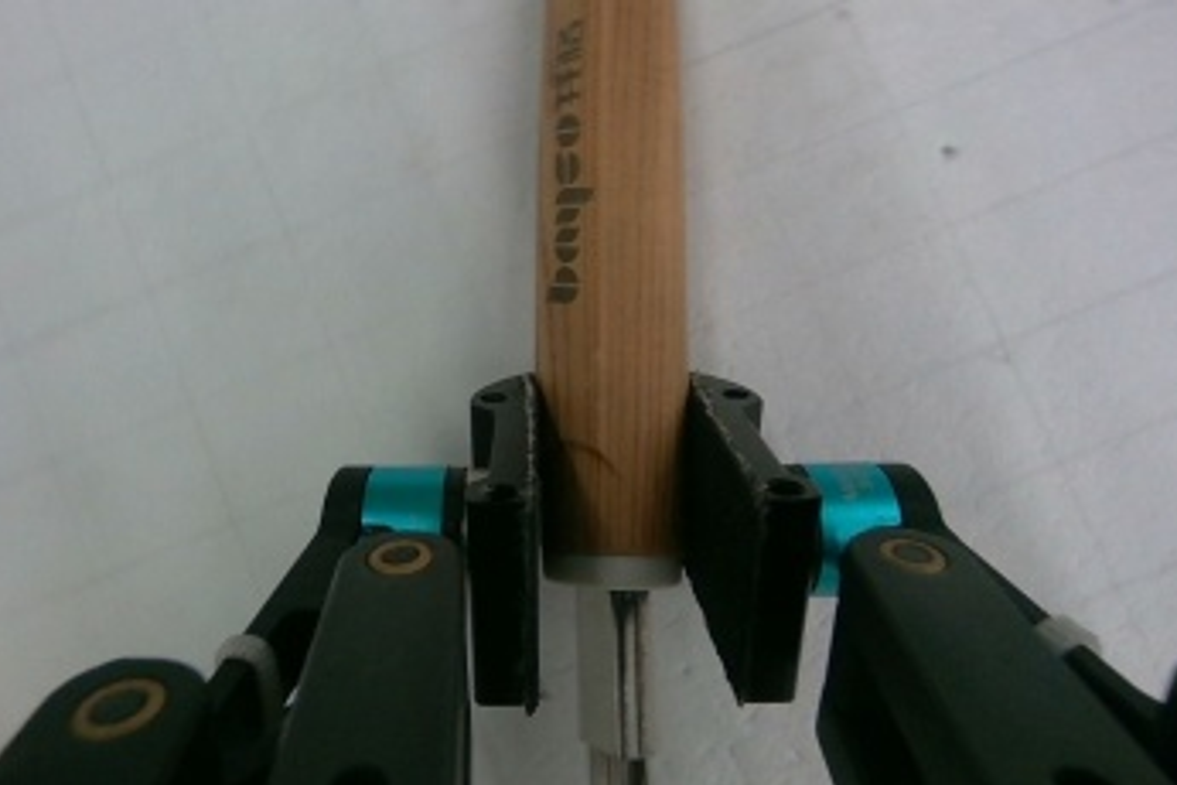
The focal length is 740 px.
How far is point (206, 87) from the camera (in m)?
0.115
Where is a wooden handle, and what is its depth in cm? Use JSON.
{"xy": [608, 213], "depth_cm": 8.6}
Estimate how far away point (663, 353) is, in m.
0.086
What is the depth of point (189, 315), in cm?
11.2
